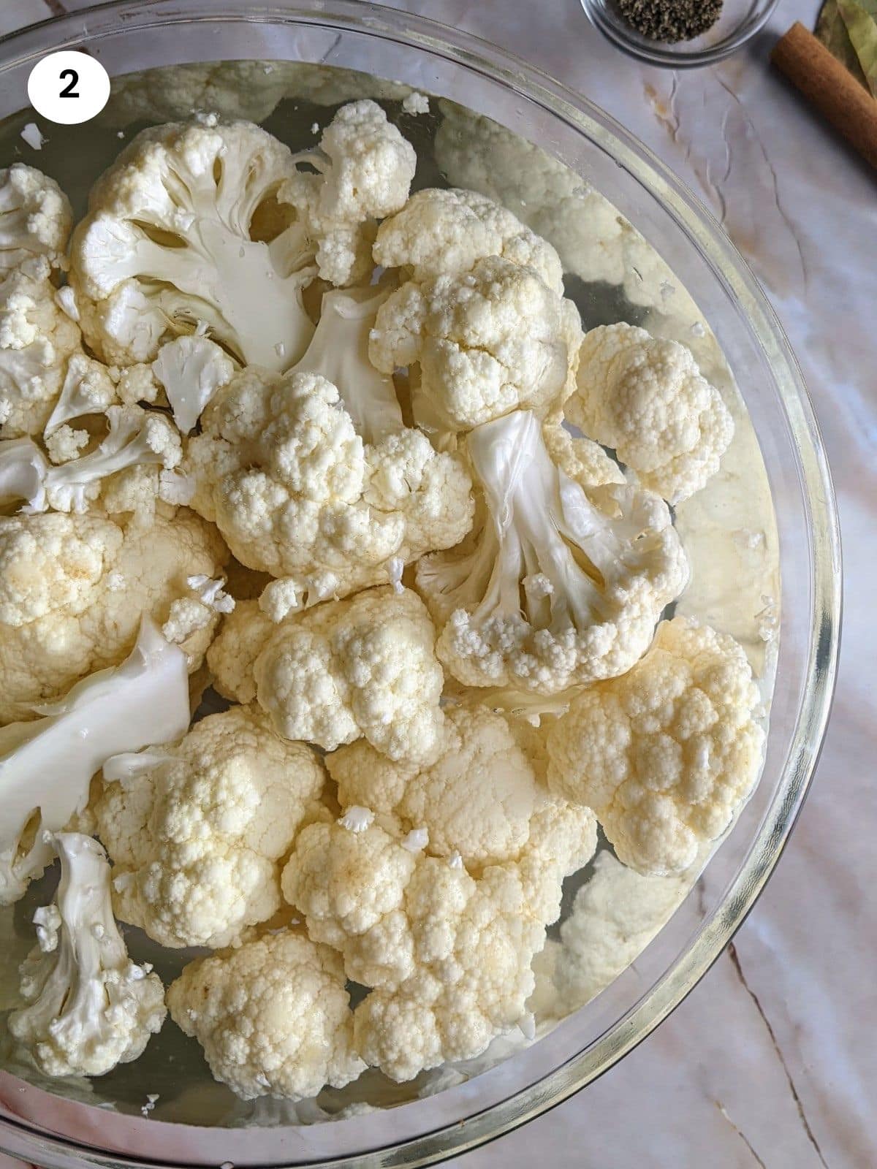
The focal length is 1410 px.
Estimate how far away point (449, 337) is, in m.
0.293
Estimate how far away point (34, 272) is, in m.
0.303
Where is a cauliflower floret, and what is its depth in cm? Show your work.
Pixel: (433, 932)
Edges: (313, 937), (590, 857)
Apparent size = √((590 - 313)² + (937 - 857)²) = 288 px
Actual size ≈ 6.2 cm
Depth = focal length × actual size / apparent size = 1410 × 6.2 / 288 = 30.4 cm
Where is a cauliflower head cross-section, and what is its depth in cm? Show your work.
Pixel: (549, 570)
Edges: (531, 690), (538, 421)
Apparent size = √((538 - 531)² + (690 - 421)²) = 269 px
Actual size ≈ 5.8 cm
Depth = focal length × actual size / apparent size = 1410 × 5.8 / 269 = 30.4 cm
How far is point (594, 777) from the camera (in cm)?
30.2
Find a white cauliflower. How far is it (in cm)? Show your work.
Pixel: (325, 469)
Edges: (325, 296), (358, 588)
Apparent size = √((358 - 325)² + (588 - 296)²) = 294 px
Actual size ≈ 6.3 cm
Depth = focal length × actual size / apparent size = 1410 × 6.3 / 294 = 30.2 cm
